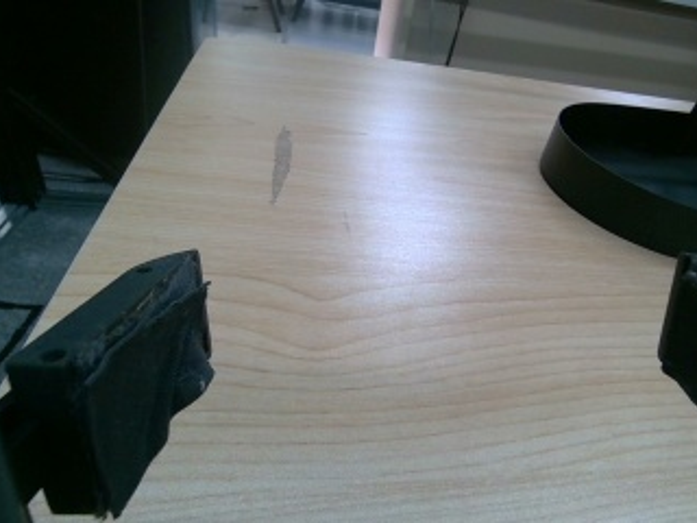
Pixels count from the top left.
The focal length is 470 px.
which one is more distant pixel (234,242) or pixel (99,107) I'd go with pixel (99,107).
Relative to the camera, is pixel (449,81) farther off than pixel (334,497)? Return a boolean. true
Which is further off, pixel (231,378) or pixel (234,75)? Farther: pixel (234,75)
Give the 3D distance separating pixel (234,75) and pixel (231,378). It comes to 28.5 centimetres.
